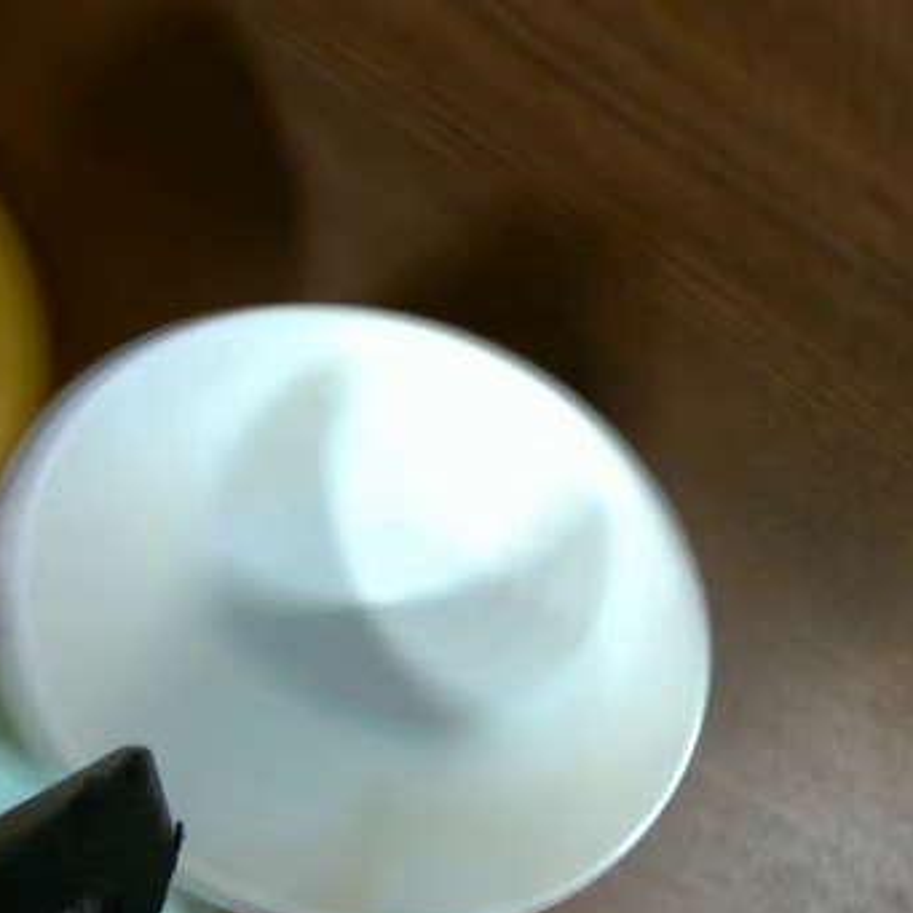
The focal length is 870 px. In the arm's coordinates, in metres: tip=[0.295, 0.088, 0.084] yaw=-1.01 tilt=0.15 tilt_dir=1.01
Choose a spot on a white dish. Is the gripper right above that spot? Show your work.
White dish: pixel (341, 585)
Spot straight below the gripper: (602, 527)
Offset right in the picture ≈ -0.059 m
Offset up in the picture ≈ -0.020 m
Picture right, in the arm's axes = (cos(yaw), sin(yaw)) = (cos(-1.01), sin(-1.01)) = (0.532, -0.847)
Picture up, in the arm's axes = (-sin(yaw), cos(yaw)) = (0.847, 0.532)
Move = offset right × picture right + offset up × picture up = -0.059 × (0.532, -0.847) + (-0.020) × (0.847, 0.532) = (-0.048, 0.039) m
New position = tip + move = (0.295, 0.088) + (-0.048, 0.039) = (0.247, 0.127) m
Distance to move = √((-0.048)² + 0.039²) = 0.062 m
Lined up (within 0.02 m)? 0.062 ≥ 0.02, so no
